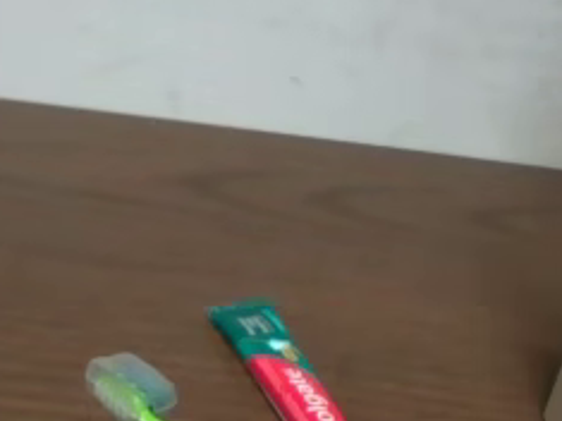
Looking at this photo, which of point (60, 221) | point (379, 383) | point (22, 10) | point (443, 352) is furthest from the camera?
point (22, 10)

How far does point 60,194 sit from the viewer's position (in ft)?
1.624

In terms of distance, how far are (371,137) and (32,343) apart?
328 mm

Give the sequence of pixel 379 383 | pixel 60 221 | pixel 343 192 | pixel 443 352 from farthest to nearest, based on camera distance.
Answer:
pixel 343 192
pixel 60 221
pixel 443 352
pixel 379 383

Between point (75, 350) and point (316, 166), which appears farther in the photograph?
point (316, 166)

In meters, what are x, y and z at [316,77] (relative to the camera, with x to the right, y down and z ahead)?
(0.029, -0.098, 0.594)

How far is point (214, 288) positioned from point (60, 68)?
258 mm

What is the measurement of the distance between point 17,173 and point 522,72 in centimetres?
36.2

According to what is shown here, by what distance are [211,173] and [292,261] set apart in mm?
117

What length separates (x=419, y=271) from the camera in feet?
1.510

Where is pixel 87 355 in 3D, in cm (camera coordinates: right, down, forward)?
(-8.7, 6.7, 36.7)

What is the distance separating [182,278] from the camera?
0.430 meters

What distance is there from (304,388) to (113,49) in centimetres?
34.7

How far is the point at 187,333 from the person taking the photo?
0.388 metres

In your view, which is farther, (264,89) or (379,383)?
(264,89)

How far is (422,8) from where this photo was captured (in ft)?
1.854

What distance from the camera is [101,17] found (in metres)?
0.581

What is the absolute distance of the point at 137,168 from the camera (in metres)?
0.536

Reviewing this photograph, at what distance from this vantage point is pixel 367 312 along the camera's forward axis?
1.376ft

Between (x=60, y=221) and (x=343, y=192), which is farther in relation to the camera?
(x=343, y=192)

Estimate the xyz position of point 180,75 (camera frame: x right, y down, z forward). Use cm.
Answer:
(-7.1, -9.8, 59.8)

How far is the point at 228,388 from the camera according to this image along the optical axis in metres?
0.355

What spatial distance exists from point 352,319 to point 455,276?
0.086 metres
